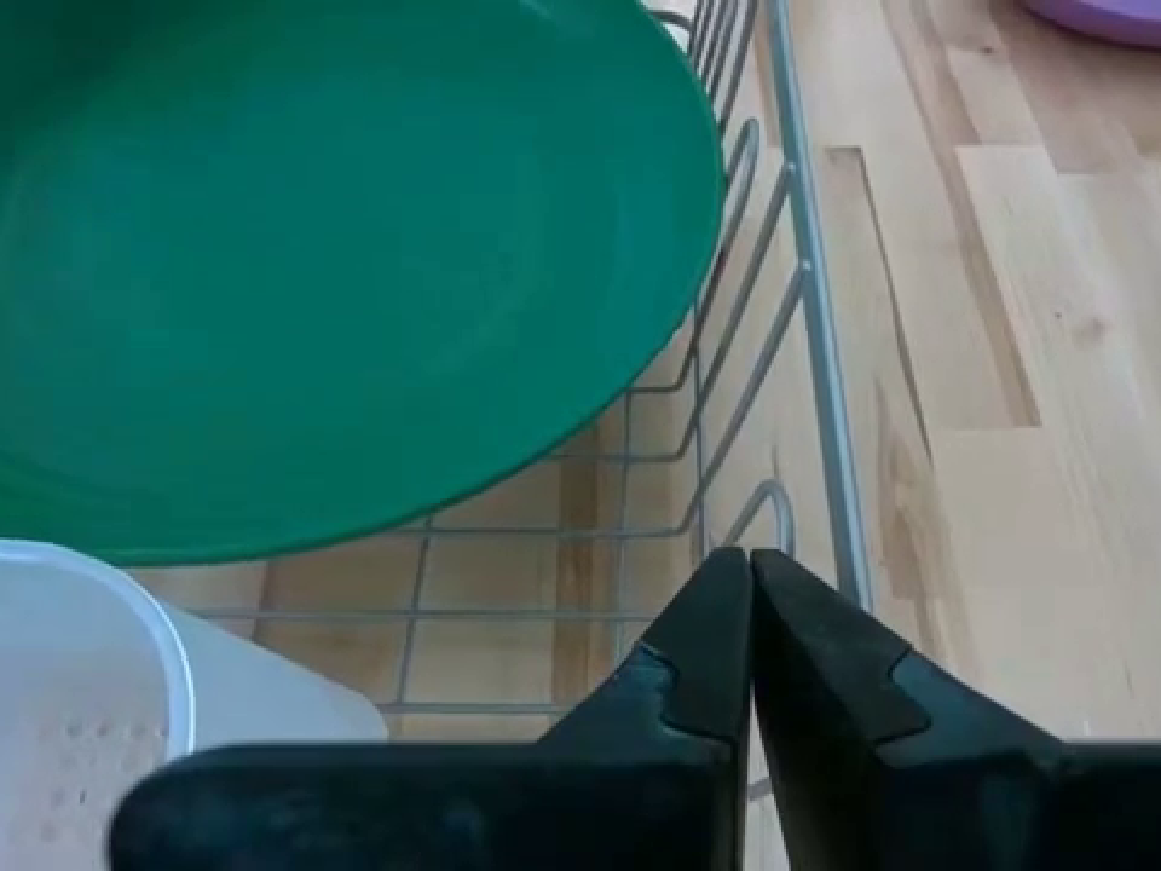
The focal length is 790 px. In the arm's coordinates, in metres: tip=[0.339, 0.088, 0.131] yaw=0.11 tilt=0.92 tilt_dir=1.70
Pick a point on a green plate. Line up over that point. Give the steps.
Green plate: pixel (310, 228)
Going straight down, the gripper lands at: (726, 767)
Error right in the image ~ -0.120 m
Error up in the image ~ 0.134 m
Image right, in the arm's axes = (cos(yaw), sin(yaw)) = (cos(0.11), sin(0.11)) = (0.994, 0.110)
Image up, in the arm's axes = (-sin(yaw), cos(yaw)) = (-0.110, 0.994)
Move = error right * image right + error up * image up = -0.120 * (0.994, 0.110) + 0.134 * (-0.110, 0.994) = (-0.134, 0.120) m
Goal = tip + move = (0.339, 0.088) + (-0.134, 0.120) = (0.205, 0.208) m
Distance to move = sqrt((-0.134)**2 + 0.120**2) = 0.180 m
Lined up to begin with (within 0.02 m)? 0.180 >= 0.02, so no
